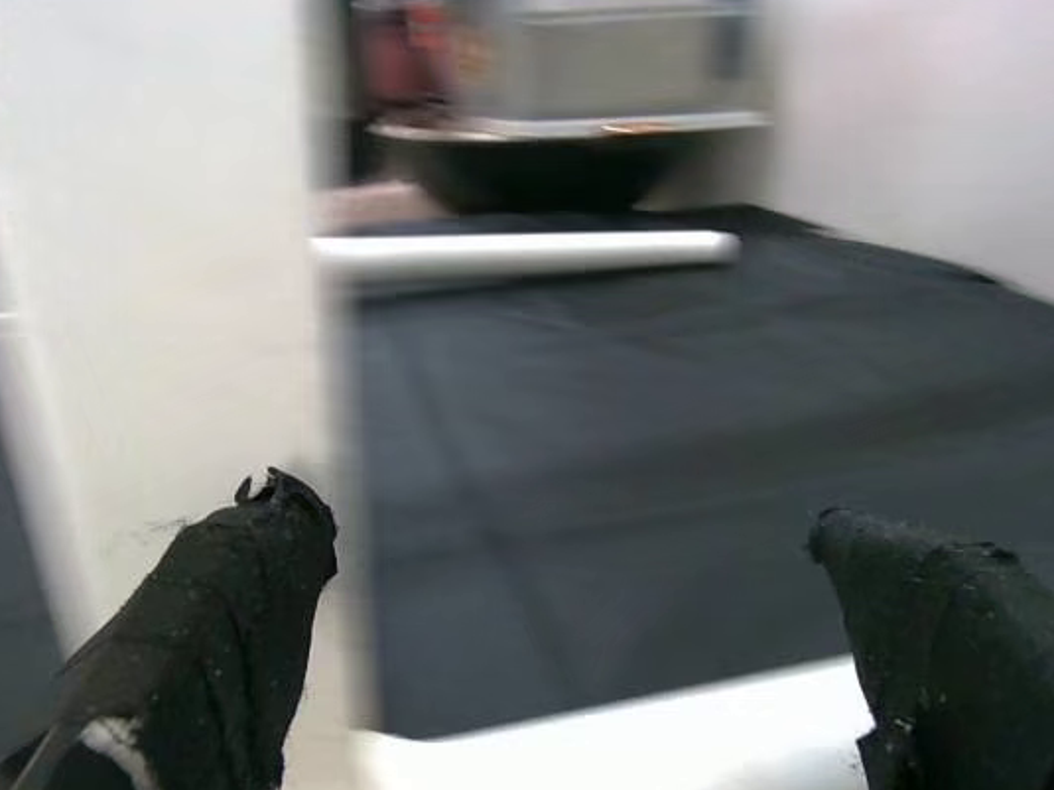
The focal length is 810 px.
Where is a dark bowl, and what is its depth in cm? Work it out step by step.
Pixel: (475, 174)
Opposite edges: (399, 166), (661, 176)
Size in pixels = √((661 - 399)² + (176 - 166)²) = 262 px
Actual size ≈ 28.7 cm
Distance = focal length · actual size / size in pixels = 810 · 28.7 / 262 = 88.7 cm
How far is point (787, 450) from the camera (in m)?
0.365
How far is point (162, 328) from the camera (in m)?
0.096
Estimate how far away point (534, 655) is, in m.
0.236
